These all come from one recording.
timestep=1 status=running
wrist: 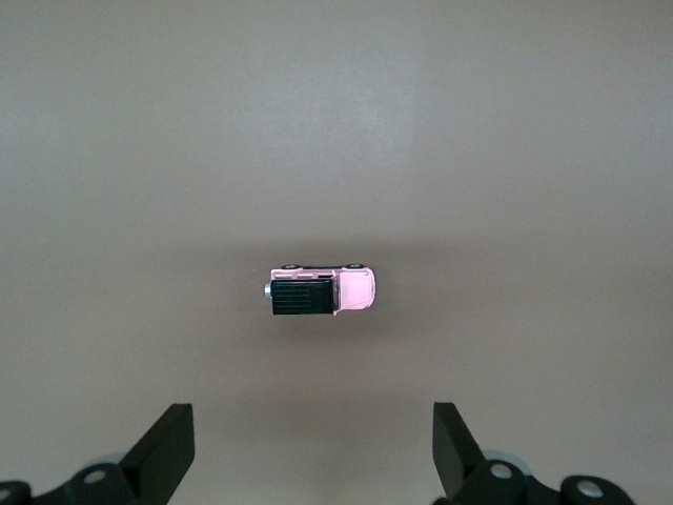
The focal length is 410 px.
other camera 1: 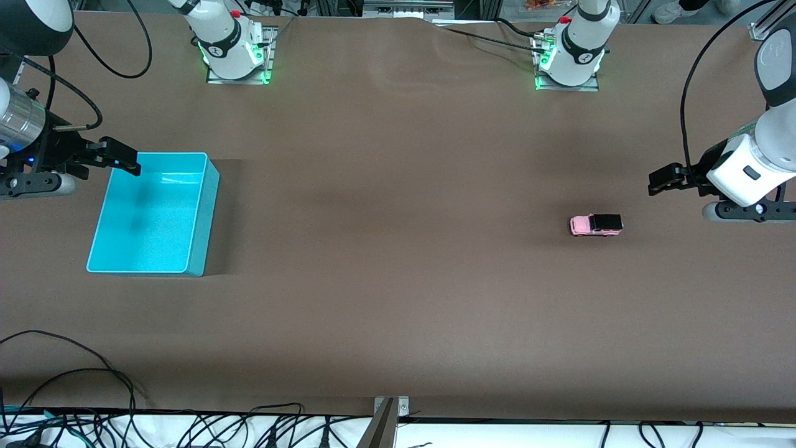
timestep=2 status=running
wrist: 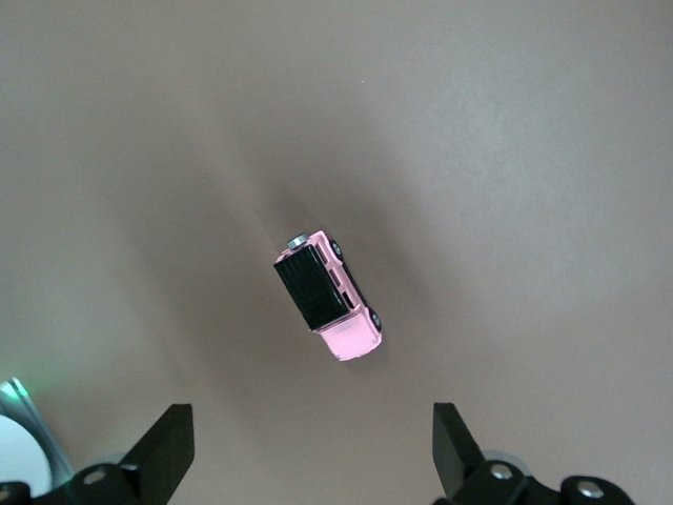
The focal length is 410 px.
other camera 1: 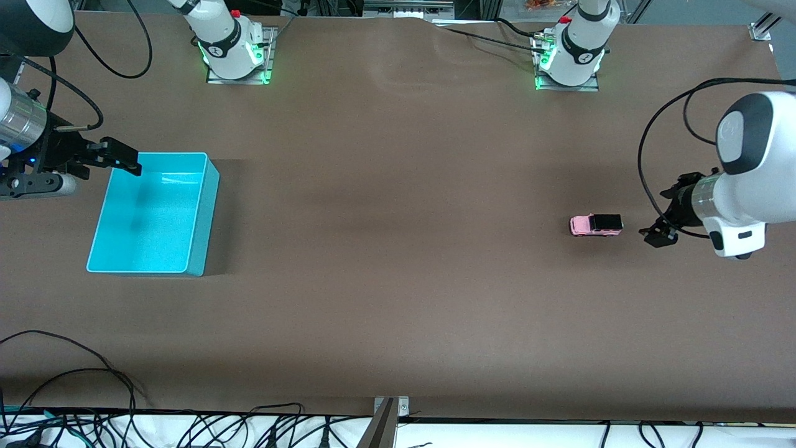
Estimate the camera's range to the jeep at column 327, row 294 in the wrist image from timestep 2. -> Somewhere near 14.1 inches.
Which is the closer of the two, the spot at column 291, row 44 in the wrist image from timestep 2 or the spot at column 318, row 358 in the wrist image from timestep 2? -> Looks like the spot at column 291, row 44 in the wrist image from timestep 2.
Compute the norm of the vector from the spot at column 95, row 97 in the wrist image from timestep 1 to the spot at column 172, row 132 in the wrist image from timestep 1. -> My estimate is 3.8 inches.
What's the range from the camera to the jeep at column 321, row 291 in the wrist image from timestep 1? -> It's about 18.4 inches away.
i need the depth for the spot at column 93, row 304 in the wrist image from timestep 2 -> It's about 18.9 inches away.
